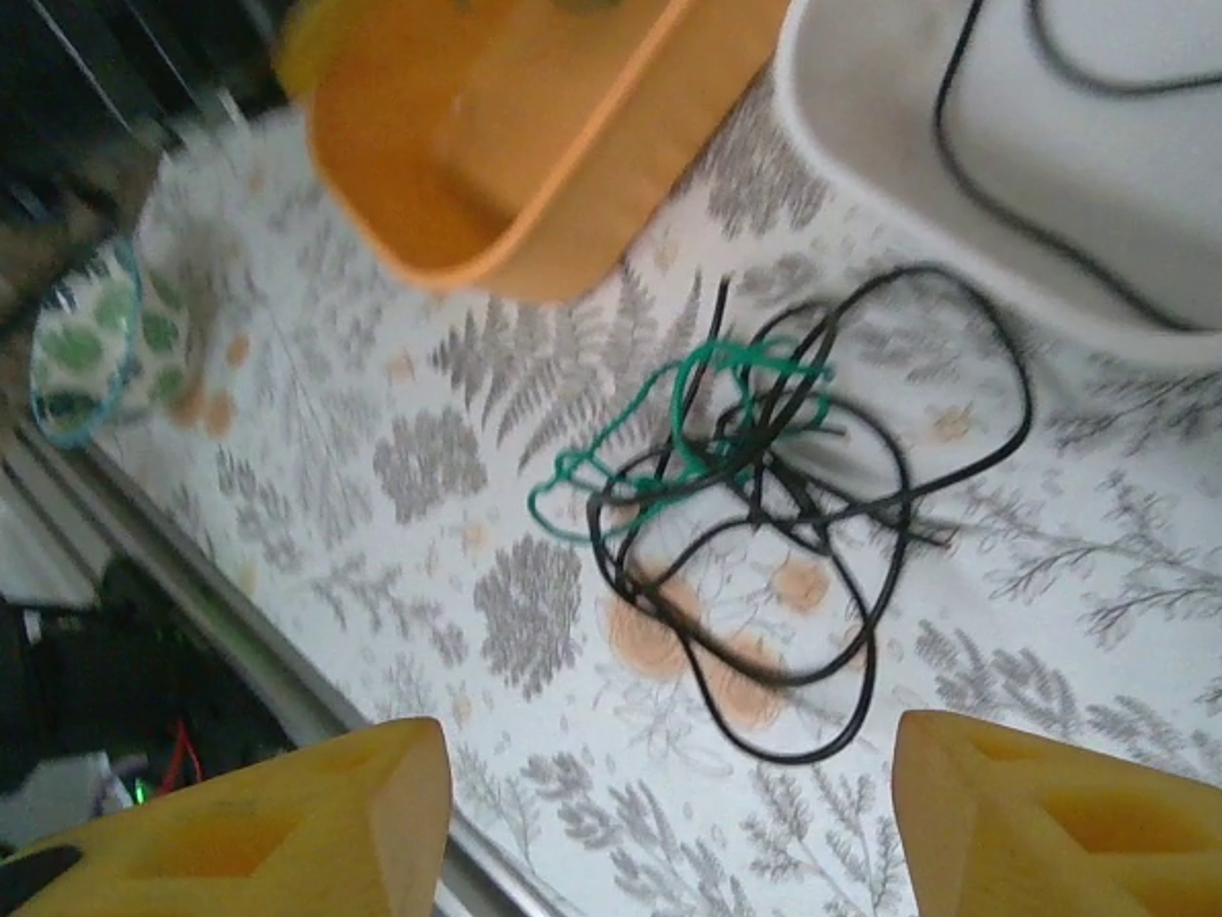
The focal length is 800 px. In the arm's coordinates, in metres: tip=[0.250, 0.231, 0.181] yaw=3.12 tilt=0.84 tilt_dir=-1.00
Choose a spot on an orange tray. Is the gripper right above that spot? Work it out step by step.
Orange tray: pixel (503, 132)
Spot straight below the gripper: (969, 677)
Gap right in the picture ≈ -0.178 m
Gap up in the picture ≈ 0.237 m
Picture right, in the arm's axes = (cos(yaw), sin(yaw)) = (cos(3.12), sin(3.12)) = (-1.000, 0.022)
Picture up, in the arm's axes = (-sin(yaw), cos(yaw)) = (-0.022, -1.000)
Move = gap right × picture right + gap up × picture up = -0.178 × (-1.000, 0.022) + 0.237 × (-0.022, -1.000) = (0.173, -0.241) m
Goal = tip + move = (0.250, 0.231) + (0.173, -0.241) = (0.423, -0.010) m
Length of the move = √(0.173² + (-0.241)²) = 0.297 m
Lined up (within 0.02 m)? 0.297 ≥ 0.02, so no
